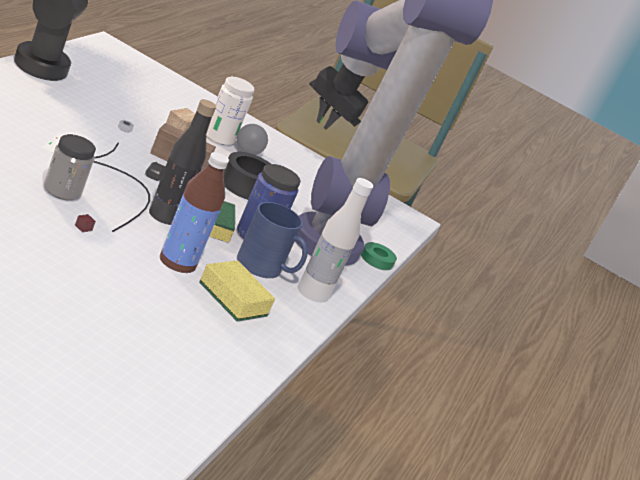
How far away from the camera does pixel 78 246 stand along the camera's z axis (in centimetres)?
188.0

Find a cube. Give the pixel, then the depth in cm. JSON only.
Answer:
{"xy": [85, 223], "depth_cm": 191.0}

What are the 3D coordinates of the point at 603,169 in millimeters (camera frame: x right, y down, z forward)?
(1397, -347, 5726)

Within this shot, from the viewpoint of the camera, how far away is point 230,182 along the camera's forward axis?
7.397 ft

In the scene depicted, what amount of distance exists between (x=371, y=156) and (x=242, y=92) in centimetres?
41.0

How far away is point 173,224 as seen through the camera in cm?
191.4

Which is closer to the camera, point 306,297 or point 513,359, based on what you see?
point 306,297

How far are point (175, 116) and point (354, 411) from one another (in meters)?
1.113

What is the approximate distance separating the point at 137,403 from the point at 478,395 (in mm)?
1981

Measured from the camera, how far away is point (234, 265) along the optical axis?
1.944m

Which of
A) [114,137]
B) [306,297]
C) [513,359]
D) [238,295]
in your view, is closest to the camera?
[238,295]

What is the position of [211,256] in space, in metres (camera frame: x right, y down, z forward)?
(-0.189, 0.029, 2.020)

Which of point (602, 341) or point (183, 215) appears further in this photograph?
point (602, 341)

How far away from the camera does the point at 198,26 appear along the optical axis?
517.7cm

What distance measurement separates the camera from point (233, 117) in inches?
94.11

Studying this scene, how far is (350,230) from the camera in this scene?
196.7 cm

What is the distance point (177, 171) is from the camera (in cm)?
200.4

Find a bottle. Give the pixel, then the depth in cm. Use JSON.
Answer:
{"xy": [182, 164], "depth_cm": 199.7}

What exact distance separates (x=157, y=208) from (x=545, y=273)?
8.535 feet
